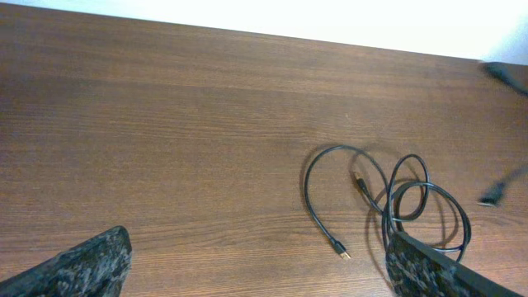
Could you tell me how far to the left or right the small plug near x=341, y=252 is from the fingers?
12.2 cm right.

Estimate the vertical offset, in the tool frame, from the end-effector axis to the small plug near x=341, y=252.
25.9 cm down.

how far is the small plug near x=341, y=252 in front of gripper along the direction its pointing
23.4 cm.

